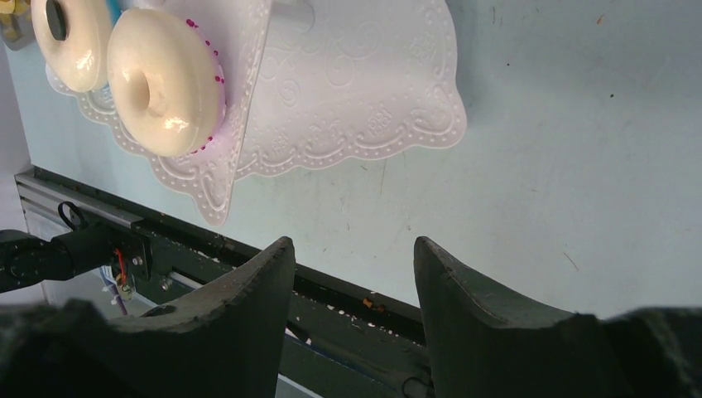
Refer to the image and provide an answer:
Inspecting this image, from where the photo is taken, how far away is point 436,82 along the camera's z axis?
0.25 metres

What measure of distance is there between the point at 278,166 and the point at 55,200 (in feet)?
1.72

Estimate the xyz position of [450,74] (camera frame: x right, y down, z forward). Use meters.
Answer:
(0.064, -0.083, 0.237)

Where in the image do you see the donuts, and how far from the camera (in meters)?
(165, 84), 0.155 meters

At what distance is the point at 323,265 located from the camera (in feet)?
1.17

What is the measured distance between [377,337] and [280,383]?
0.570 feet

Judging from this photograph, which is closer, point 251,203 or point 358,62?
point 358,62

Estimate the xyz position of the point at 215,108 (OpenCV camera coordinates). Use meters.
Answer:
(-0.066, -0.043, 0.169)

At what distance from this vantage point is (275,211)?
370mm

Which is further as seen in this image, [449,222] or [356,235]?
[356,235]

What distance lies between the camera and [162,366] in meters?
0.05

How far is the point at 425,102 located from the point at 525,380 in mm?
227

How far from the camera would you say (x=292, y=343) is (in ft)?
1.33

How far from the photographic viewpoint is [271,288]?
0.11 m

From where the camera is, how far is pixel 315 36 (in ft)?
0.96

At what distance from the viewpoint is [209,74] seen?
162mm

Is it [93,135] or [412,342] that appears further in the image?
[93,135]

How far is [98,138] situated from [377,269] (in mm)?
448
